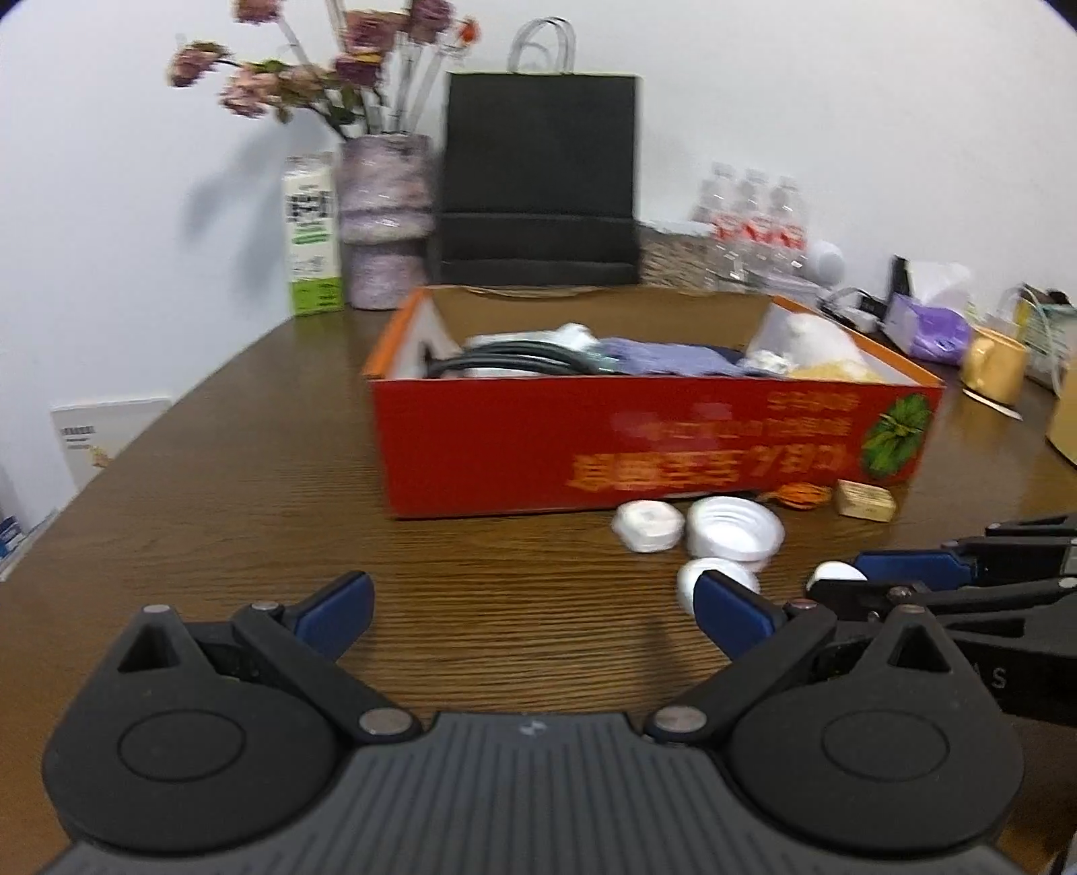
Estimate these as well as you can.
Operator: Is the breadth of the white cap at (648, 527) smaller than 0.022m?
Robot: No
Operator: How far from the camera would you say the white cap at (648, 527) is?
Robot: 0.218m
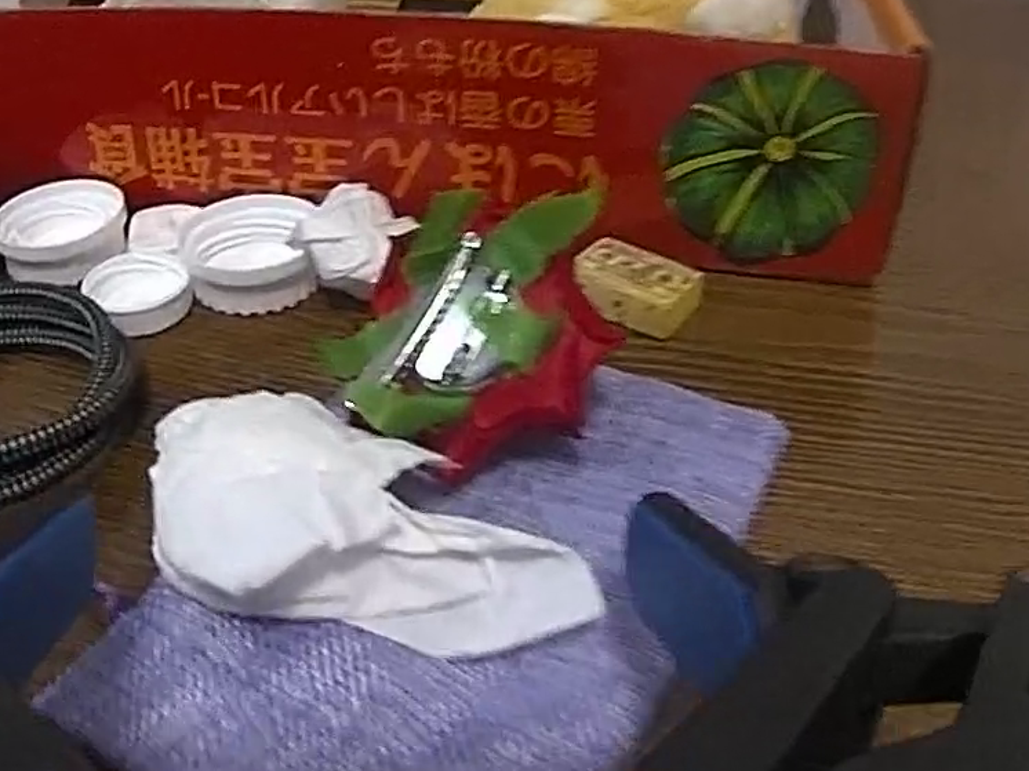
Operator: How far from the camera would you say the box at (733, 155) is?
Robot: 0.255m
